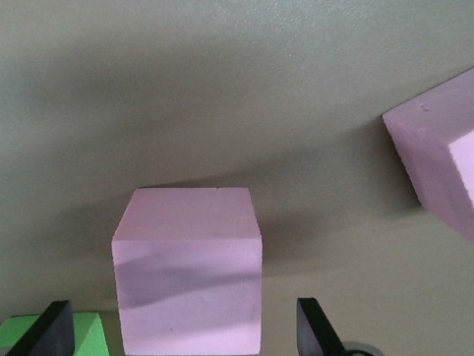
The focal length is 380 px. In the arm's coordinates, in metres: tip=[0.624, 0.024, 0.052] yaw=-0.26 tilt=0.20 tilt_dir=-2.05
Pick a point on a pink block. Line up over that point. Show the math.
Pink block: at (188, 267)
Spot straight below the gripper: (185, 304)
Error right in the picture ≈ 0.001 m
Error up in the picture ≈ 0.018 m
Picture right, in the arm's axes = (cos(yaw), sin(yaw)) = (cos(-0.26), sin(-0.26)) = (0.966, -0.257)
Picture up, in the arm's axes = (-sin(yaw), cos(yaw)) = (0.257, 0.966)
Move = error right × picture right + error up × picture up = 0.001 × (0.966, -0.257) + 0.018 × (0.257, 0.966) = (0.006, 0.017) m
Goal = tip + move = (0.624, 0.024) + (0.006, 0.017) = (0.630, 0.041) m
Distance to move = √(0.006² + 0.017²) = 0.018 m
Lined up before moving (within 0.02 m)? 0.018 < 0.02, so yes
